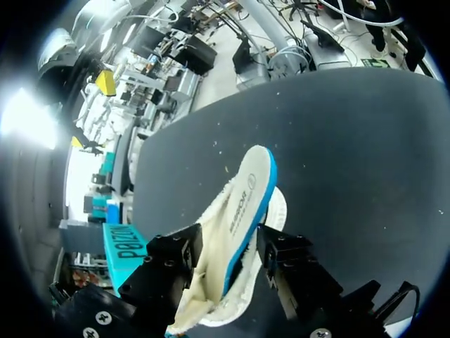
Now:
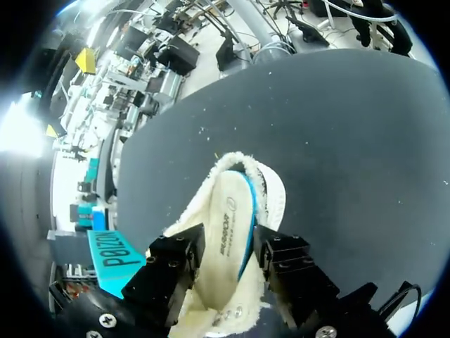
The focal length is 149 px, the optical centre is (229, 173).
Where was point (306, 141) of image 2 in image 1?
[306, 162]
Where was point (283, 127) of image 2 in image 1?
[287, 148]
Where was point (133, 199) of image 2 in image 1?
[149, 197]
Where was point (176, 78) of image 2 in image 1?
[194, 77]
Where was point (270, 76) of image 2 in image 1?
[279, 94]
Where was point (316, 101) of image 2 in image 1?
[319, 124]
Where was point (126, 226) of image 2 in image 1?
[142, 222]
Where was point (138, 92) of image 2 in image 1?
[156, 90]
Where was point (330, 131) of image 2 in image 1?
[328, 154]
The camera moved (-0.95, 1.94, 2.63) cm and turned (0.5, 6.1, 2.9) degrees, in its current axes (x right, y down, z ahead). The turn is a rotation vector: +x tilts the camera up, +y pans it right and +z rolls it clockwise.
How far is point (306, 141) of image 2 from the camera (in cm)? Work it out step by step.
Match in image 1: (306, 162)
Lens distortion: too large to triangulate
Depth by eye: about 14.1 cm
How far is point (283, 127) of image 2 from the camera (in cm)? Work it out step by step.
Match in image 1: (287, 148)
Lens distortion: too large to triangulate
Depth by eye: about 15.8 cm
